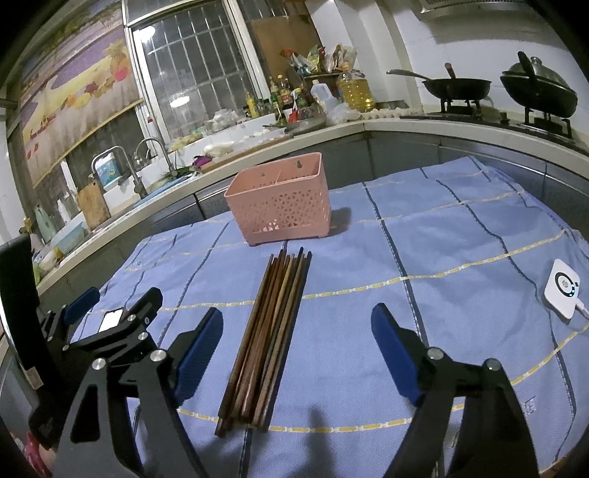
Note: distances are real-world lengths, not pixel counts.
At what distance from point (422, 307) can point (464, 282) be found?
0.065 meters

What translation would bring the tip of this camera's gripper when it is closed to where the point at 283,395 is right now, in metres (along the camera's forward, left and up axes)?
(0.052, 0.013, -0.098)

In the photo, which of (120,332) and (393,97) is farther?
(393,97)

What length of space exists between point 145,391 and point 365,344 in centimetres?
19.4

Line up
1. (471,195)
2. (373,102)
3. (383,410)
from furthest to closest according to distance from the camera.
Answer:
(373,102) > (471,195) > (383,410)

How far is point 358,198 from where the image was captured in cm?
45.6

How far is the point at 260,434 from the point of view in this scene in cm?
15.3

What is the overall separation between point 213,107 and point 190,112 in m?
0.160

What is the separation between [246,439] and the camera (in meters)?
0.150

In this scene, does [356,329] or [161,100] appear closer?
[356,329]

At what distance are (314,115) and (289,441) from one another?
4.325 feet

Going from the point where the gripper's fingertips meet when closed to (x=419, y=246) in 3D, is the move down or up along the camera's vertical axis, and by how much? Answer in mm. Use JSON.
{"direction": "up", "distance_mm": 43}

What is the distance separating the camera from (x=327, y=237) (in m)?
0.360

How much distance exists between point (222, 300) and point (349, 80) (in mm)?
1160

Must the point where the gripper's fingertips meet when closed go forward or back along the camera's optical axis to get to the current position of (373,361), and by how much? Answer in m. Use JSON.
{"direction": "forward", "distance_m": 0.053}

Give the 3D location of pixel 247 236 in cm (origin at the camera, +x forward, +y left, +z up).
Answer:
(39.7, 8.8, 2.7)

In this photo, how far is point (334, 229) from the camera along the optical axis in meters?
0.376

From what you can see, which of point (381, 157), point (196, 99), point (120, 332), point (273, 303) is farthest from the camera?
point (196, 99)

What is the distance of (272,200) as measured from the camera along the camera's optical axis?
0.344 meters

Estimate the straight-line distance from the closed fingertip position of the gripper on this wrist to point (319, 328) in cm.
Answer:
11.4

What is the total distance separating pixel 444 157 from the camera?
56.5 cm

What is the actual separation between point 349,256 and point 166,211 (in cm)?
69.1

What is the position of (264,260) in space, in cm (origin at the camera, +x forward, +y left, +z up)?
(35.7, 5.1, -1.5)

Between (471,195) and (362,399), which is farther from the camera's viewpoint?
(471,195)

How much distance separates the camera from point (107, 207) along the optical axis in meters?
0.976

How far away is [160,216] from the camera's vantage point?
0.706 m

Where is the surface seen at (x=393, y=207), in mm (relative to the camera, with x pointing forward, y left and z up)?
(382, -177, 79)
